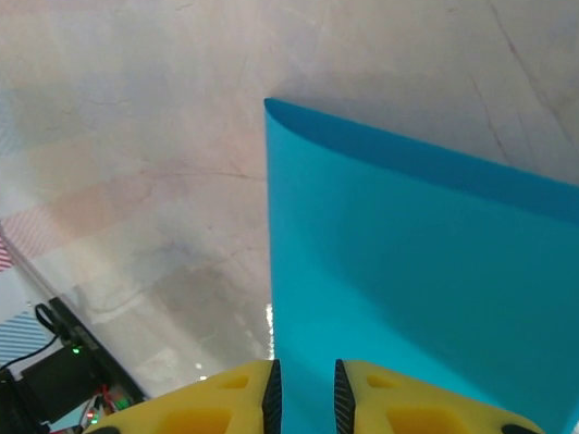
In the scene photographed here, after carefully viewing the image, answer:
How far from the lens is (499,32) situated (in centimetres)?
7.2

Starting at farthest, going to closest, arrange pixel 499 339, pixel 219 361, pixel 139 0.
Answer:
pixel 219 361, pixel 139 0, pixel 499 339

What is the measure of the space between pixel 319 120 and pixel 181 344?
19.5cm

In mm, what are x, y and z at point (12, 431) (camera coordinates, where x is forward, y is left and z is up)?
(380, 245, -190)

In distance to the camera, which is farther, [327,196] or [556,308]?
[327,196]

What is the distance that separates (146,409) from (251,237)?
0.292ft

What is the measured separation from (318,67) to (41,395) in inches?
17.20

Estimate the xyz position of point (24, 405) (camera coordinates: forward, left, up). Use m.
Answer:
(0.393, 0.243, -0.173)

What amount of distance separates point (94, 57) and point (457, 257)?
170mm

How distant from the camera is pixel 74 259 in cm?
36.1

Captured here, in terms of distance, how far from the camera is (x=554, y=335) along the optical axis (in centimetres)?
8.3

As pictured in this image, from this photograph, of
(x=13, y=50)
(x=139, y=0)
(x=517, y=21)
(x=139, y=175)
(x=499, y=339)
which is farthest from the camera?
(x=13, y=50)

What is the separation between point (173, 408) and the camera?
0.07 metres

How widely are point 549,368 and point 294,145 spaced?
0.08m

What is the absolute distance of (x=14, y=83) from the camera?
280mm

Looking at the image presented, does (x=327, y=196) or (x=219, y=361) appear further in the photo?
(x=219, y=361)

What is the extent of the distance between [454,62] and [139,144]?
0.14m

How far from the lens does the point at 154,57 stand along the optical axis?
15.1 centimetres

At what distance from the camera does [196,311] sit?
219 mm

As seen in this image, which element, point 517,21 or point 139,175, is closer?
point 517,21

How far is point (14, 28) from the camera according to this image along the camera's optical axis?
23.8 centimetres

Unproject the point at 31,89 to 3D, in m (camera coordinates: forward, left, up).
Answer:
(0.262, 0.157, 0.077)

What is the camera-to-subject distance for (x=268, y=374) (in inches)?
3.22
